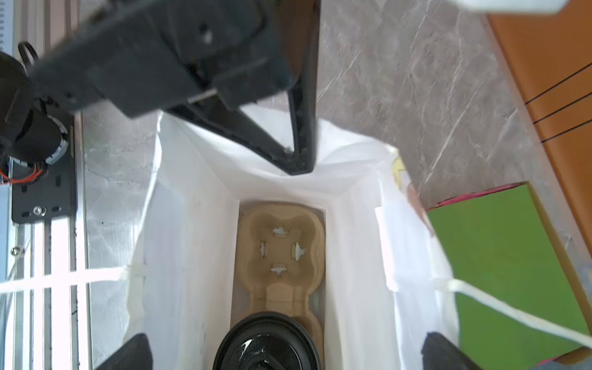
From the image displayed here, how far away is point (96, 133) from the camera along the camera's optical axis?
0.386 meters

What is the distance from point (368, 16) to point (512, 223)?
397mm

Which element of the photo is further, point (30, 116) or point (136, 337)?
point (30, 116)

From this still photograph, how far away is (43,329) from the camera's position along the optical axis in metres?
0.315

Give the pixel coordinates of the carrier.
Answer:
(282, 241)

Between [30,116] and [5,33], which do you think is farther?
[5,33]

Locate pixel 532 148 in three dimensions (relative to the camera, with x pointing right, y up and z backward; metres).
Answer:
(0.407, 0.059, -0.489)

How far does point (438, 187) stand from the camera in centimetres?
44.3

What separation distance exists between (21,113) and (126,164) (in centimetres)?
11.8

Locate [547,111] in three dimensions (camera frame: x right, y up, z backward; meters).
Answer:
(0.447, 0.122, -0.506)

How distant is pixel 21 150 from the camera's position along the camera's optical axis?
31.3 cm

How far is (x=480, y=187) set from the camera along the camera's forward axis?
454 millimetres

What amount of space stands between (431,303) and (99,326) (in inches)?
14.86

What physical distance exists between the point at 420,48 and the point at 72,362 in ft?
2.227

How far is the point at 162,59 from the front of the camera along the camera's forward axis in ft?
0.200

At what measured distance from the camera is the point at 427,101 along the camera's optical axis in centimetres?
48.3

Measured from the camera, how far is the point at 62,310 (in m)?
0.323

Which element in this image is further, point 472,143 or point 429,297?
point 472,143
